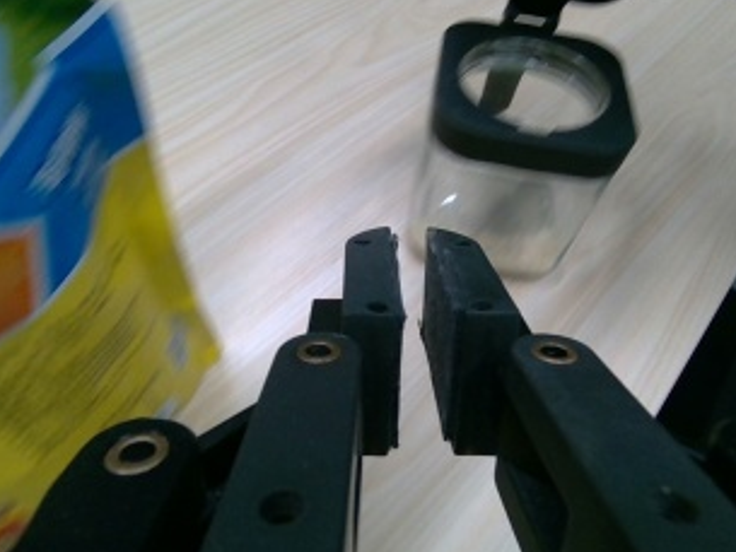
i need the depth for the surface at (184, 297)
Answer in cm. about 16.4 cm
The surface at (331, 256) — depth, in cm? about 24.7 cm
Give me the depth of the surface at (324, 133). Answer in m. about 0.294 m
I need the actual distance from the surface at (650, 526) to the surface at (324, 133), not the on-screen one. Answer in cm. about 27.2 cm
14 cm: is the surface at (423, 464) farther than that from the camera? yes
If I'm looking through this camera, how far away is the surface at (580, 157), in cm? about 17.8 cm
